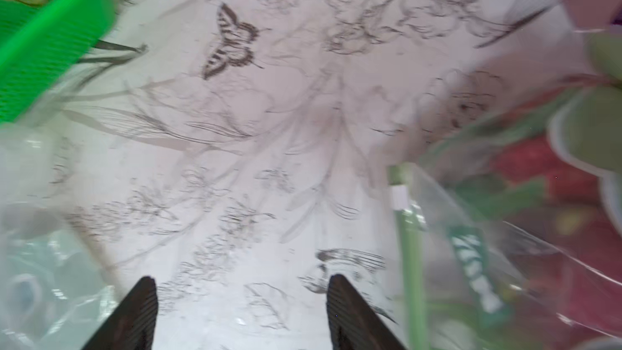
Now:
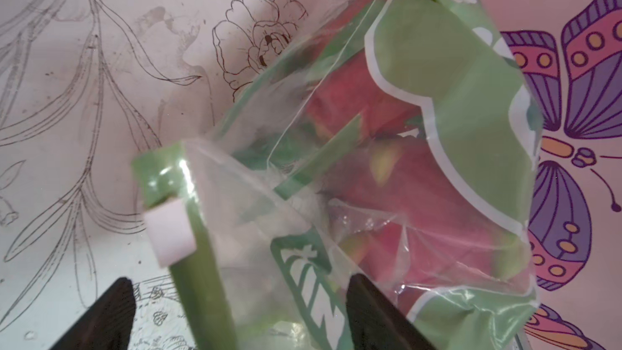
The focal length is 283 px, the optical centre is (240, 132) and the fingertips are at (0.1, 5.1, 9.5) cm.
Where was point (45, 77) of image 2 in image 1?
[312, 123]
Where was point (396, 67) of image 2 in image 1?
[583, 145]
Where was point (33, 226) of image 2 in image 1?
[300, 197]
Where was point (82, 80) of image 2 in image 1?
[330, 126]
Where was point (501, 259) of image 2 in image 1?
out of view
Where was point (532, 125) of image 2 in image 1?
out of view
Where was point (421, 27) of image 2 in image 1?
[614, 116]
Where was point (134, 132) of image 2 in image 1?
[355, 160]
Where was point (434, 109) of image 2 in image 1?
[616, 180]
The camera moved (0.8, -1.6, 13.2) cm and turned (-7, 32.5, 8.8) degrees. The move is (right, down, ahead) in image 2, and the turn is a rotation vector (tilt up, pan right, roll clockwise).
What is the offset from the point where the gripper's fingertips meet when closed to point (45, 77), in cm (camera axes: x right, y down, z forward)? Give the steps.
Same point in image 1: (312, 123)
Lens distortion: small
Corrected for the turn = (312, 123) rotated by (7, -32.5, -8.8) degrees = (142, 88)
Parallax in x = 142 - 45 = 97 px
Pixels from centre = 142 - 240 = -98 px
Depth = (focal length × move right - pixels from centre × move ahead) / parallax = (283 × 0.8 - (-98) × 13.2) / 97 = (226.4 - (-1293.6)) / 97 = 1520 / 97 = 15.7 cm
Right of the camera ≈ -10.9 cm
Down from the camera ≈ -2.9 cm
From the fingertips = (right, down, depth) - fingertips = (-10.9, -2.9, 15.7) - (0.1, 5.1, 9.5) = (-11.0, -8.0, 6.2) cm
Would closing now pinch that exact spot? no
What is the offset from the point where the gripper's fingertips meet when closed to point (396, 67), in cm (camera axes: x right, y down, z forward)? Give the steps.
Same point in image 1: (583, 145)
Lens distortion: small
Corrected for the turn = (583, 145) rotated by (7, -32.5, -8.8) degrees = (330, 85)
Parallax in x = 330 - 396 = -66 px
Pixels from centre = 330 - 240 = 90 px
Depth = (focal length × move right - pixels from centre × move ahead) / parallax = (283 × 0.8 - 90 × 13.2) / (-66) = (226.4 - 1188) / (-66) = -961.6 / (-66) = 14.6 cm
Right of the camera ≈ 8.1 cm
Down from the camera ≈ -3.2 cm
From the fingertips = (right, down, depth) - fingertips = (8.1, -3.2, 14.6) - (0.1, 5.1, 9.5) = (8.0, -8.3, 5.1) cm
Would closing now pinch that exact spot? no
